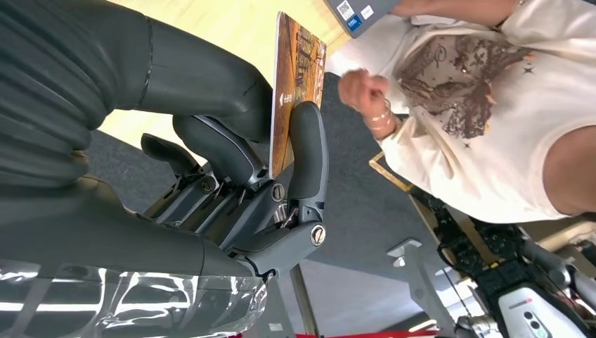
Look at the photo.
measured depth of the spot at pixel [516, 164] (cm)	50.4
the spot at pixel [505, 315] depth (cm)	134.8
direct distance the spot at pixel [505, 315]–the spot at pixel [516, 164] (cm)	121.1
